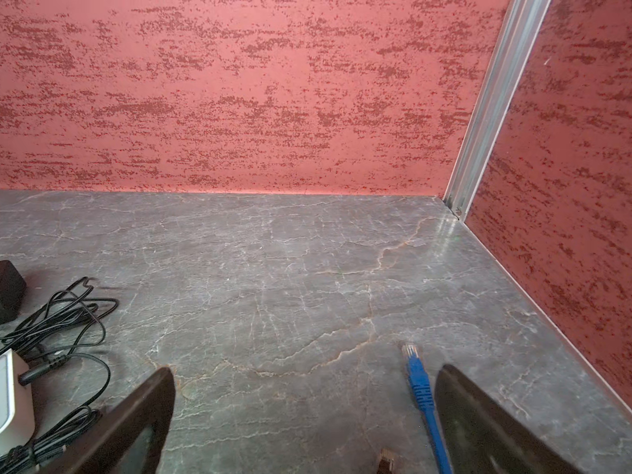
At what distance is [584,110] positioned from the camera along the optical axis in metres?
0.30

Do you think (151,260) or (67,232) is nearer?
(151,260)

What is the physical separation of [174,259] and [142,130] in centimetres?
23.8

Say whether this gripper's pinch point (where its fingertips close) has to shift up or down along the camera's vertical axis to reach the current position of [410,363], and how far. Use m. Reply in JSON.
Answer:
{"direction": "down", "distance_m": 0.046}

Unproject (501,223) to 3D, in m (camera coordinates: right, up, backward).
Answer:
(0.283, 0.020, -0.423)

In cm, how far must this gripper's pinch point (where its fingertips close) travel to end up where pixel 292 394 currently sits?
13.0

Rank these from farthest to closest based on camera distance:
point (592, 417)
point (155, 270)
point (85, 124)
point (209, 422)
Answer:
point (85, 124) → point (155, 270) → point (592, 417) → point (209, 422)

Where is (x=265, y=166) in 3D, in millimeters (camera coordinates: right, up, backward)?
(-90, 116, -460)

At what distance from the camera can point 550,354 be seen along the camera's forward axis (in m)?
0.25

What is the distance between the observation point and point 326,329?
254 mm

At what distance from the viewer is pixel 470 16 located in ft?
1.21

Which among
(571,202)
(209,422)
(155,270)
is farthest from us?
(571,202)

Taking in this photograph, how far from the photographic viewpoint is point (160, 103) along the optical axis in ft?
1.29

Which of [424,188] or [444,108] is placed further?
[424,188]

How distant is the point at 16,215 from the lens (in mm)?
368

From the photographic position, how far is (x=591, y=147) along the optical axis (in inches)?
11.81

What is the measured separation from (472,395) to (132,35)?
49.6 cm

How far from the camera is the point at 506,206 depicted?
0.41 m

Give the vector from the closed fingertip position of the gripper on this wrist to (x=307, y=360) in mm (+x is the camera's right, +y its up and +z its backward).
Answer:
(-2, -50, -134)

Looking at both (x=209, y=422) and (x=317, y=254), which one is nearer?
(x=209, y=422)

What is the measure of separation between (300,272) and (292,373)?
0.11m

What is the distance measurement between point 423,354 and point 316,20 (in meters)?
0.40

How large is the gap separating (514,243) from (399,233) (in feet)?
0.55

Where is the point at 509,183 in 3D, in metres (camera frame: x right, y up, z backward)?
(0.284, 0.075, -0.407)

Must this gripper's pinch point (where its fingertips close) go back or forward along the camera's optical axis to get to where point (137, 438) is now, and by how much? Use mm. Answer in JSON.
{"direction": "back", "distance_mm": 18}

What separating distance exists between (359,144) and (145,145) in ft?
1.17

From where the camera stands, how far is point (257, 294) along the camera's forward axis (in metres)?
0.28
